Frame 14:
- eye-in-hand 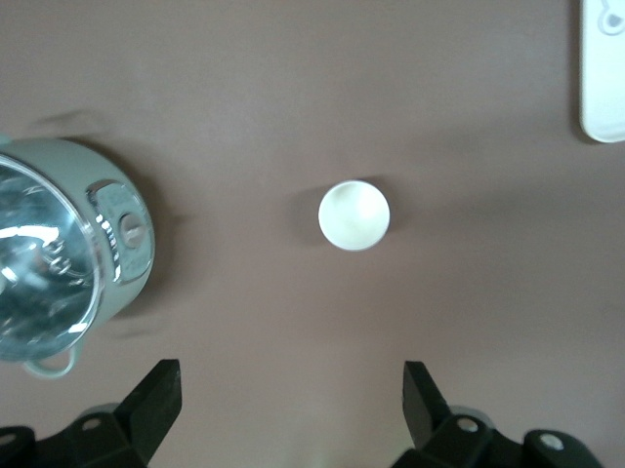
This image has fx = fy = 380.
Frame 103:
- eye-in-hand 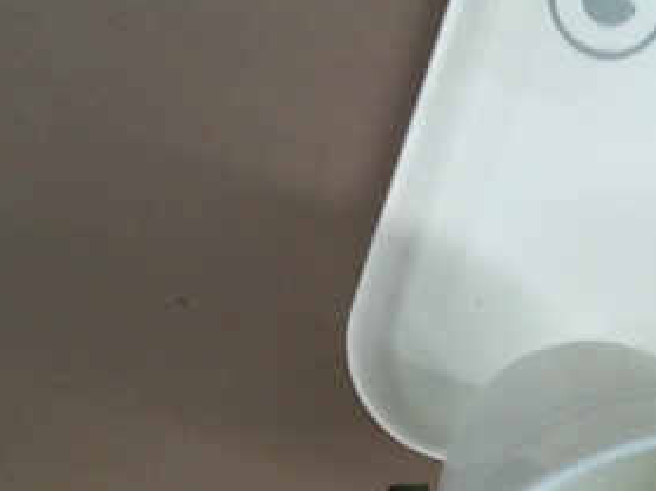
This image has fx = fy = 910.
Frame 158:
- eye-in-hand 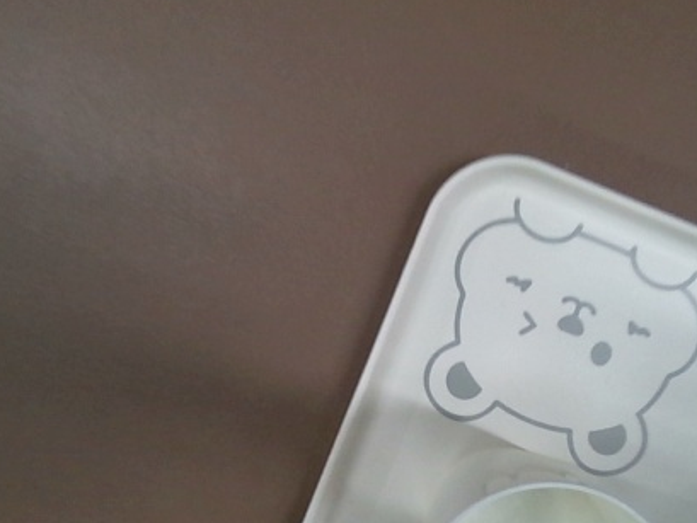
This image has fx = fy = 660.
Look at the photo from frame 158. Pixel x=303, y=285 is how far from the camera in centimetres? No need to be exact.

27

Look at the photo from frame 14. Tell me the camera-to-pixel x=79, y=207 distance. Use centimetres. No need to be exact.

38

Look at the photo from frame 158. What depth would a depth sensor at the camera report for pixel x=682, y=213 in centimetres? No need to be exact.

26

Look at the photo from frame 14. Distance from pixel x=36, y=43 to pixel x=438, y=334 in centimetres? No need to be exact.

65

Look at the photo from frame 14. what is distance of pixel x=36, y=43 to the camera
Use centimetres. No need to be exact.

46

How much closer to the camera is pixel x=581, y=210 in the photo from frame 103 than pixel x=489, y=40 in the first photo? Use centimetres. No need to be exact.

19

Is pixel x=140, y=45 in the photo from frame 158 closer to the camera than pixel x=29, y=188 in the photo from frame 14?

Yep.

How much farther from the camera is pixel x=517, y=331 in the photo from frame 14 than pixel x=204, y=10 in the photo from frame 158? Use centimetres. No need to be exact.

25

